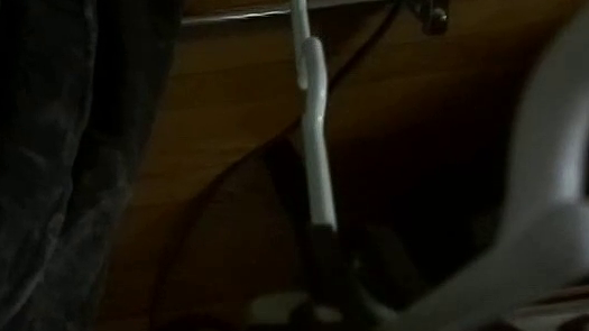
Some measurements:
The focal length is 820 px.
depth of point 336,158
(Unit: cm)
126.9 centimeters.
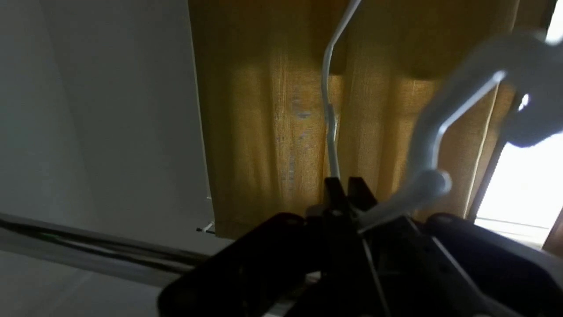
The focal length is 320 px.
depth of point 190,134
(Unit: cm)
130.6 centimeters.
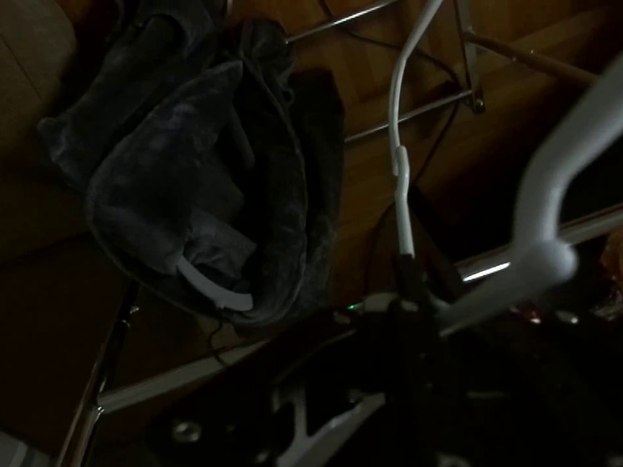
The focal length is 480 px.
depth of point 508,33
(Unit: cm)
115.2 centimeters.
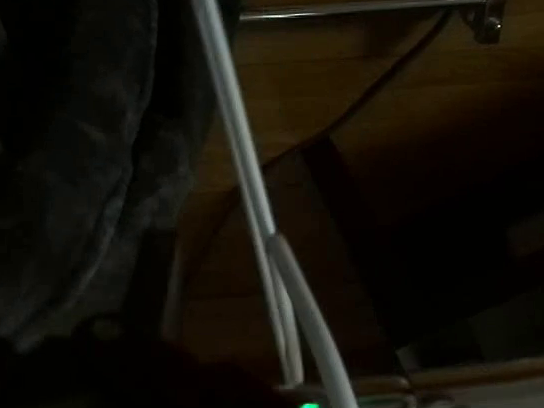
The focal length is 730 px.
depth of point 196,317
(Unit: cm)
127.3 centimeters.
